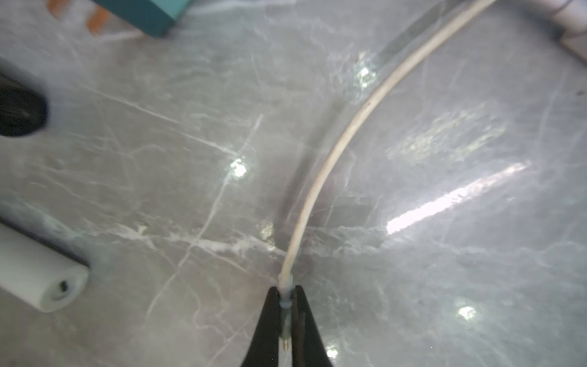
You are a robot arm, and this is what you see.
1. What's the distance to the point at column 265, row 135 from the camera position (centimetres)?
Estimated at 9.4 centimetres.
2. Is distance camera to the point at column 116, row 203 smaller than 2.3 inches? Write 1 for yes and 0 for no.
0
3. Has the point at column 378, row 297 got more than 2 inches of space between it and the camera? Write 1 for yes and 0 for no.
1
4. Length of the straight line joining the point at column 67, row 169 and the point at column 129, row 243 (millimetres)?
My estimate is 54 millimetres.
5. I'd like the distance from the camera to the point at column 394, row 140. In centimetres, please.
The point at column 394, row 140 sits about 8.5 centimetres away.
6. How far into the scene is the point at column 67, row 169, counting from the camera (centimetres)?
Maybe 11.6 centimetres.
